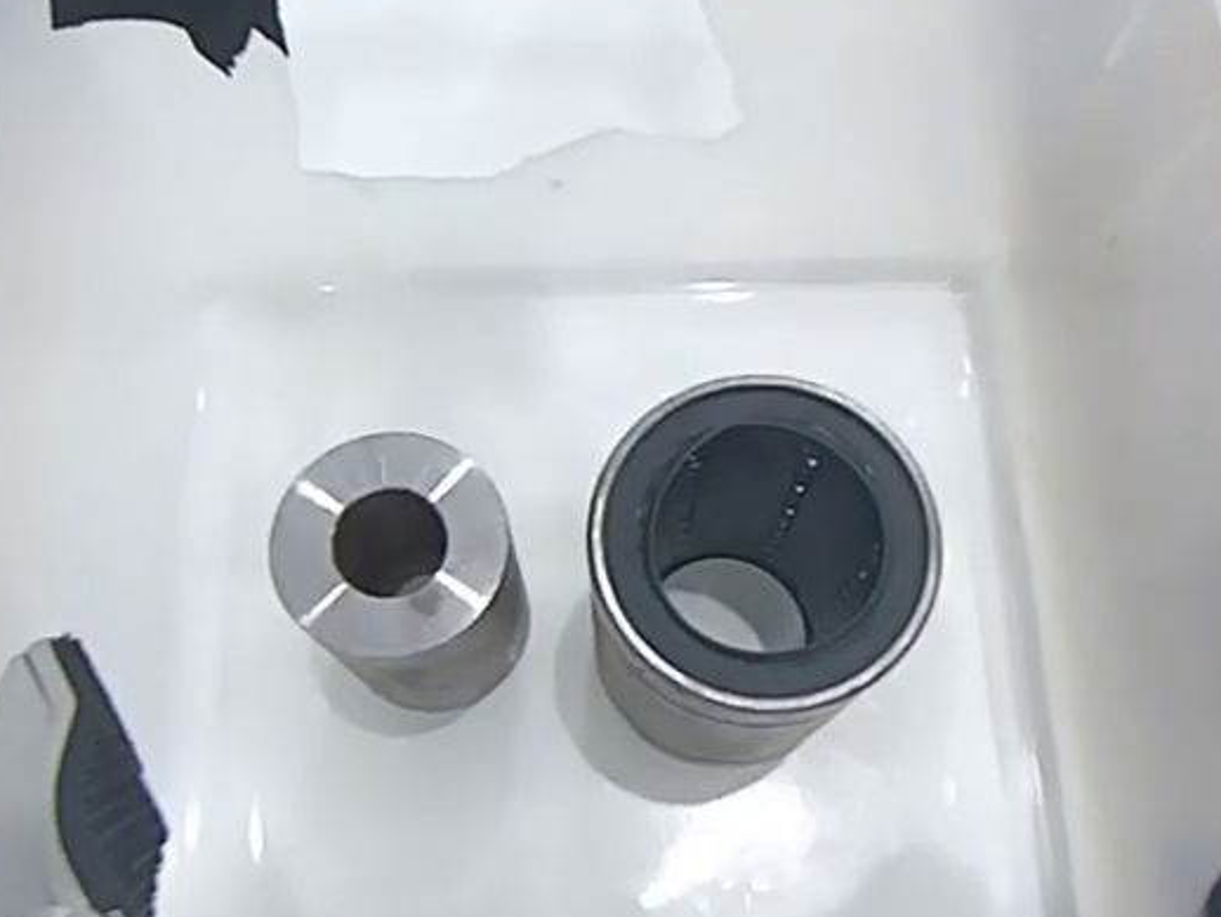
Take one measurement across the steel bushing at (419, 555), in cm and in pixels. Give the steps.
Actual span ~ 3.7 cm
Endpoints: (333, 657), (487, 475)
Apparent span = sqrt((487 - 333)**2 + (657 - 475)**2) = 238 px
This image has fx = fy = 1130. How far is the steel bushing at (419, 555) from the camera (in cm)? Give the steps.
Depth = focal length * actual span / apparent span = 1130 * 3.7 / 238 = 17.6 cm
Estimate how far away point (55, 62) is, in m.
0.174
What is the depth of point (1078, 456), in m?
0.222
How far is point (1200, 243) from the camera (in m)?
0.170
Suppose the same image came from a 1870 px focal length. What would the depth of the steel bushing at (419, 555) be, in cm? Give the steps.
Depth = focal length * actual span / apparent span = 1870 * 3.7 / 238 = 29.1 cm
